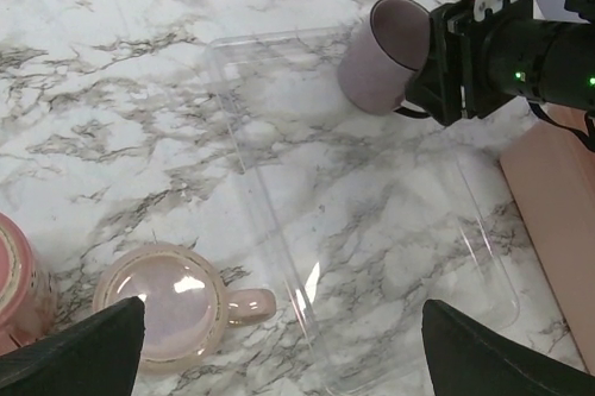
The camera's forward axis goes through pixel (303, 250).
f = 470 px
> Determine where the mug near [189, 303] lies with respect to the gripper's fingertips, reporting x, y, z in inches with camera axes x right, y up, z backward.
[-2.6, -0.6, -5.9]
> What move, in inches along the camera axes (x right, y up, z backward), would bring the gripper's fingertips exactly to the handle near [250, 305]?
[-1.2, -0.8, -7.2]
